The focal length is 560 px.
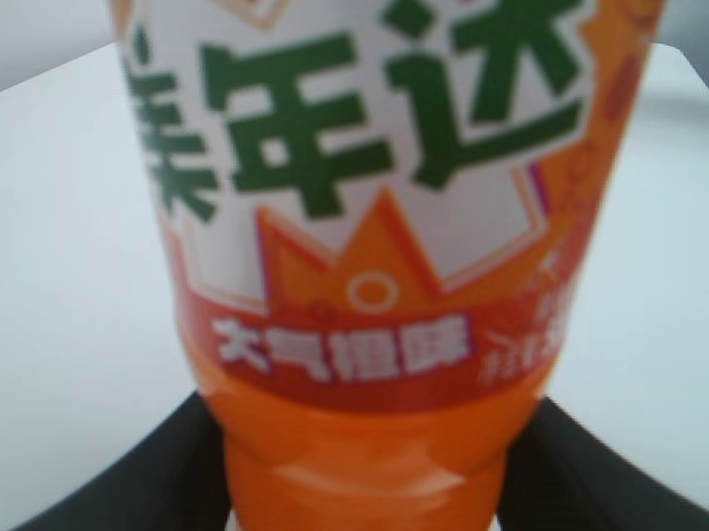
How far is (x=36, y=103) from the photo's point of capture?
1.169ft

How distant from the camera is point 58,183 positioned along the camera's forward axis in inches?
10.98

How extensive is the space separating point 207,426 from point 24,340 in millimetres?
133

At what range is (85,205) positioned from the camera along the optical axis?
264 mm

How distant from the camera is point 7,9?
1.327 ft

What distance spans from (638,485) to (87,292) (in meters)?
0.196

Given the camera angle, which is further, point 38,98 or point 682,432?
point 38,98

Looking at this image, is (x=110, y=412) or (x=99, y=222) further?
(x=99, y=222)

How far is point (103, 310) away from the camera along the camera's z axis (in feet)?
0.676

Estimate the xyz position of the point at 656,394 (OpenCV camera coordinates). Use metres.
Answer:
(0.093, 0.039, 0.176)

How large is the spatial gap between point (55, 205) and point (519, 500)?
24.4 cm

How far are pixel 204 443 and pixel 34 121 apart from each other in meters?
0.316

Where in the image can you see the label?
(363, 172)

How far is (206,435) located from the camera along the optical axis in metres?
0.093

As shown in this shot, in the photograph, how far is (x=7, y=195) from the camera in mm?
270

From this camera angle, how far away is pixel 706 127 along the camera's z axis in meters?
0.320

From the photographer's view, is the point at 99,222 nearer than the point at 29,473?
No

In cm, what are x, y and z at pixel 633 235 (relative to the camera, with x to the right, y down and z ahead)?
(11.9, -1.3, 24.1)
